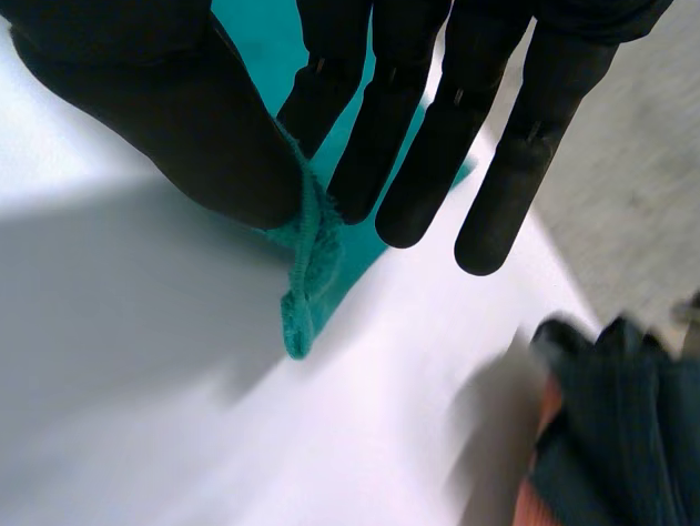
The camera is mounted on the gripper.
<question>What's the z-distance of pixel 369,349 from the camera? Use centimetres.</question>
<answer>approx. 23.2 centimetres</answer>
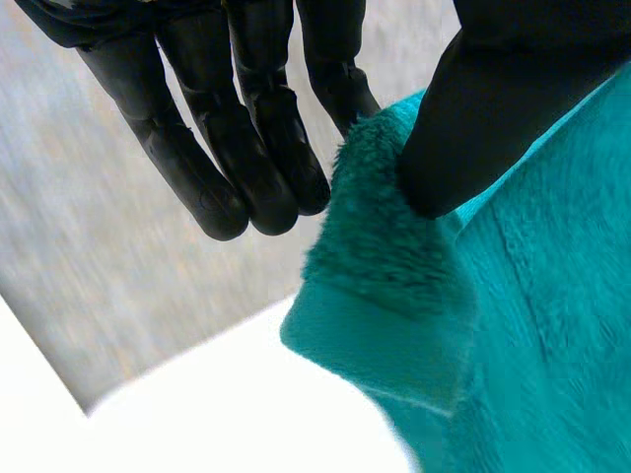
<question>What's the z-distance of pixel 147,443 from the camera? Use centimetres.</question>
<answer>approx. 50.4 centimetres</answer>
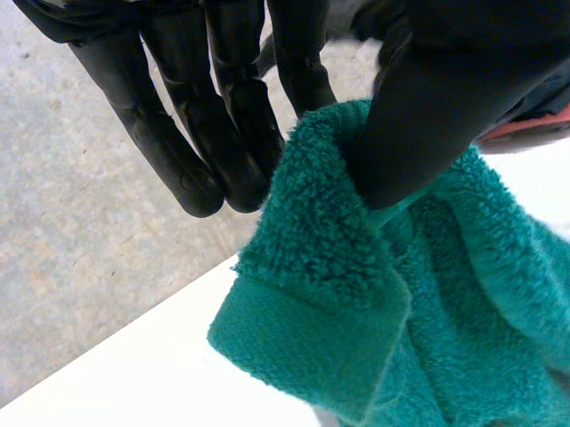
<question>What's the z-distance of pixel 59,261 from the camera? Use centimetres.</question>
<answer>approx. 61.4 centimetres</answer>
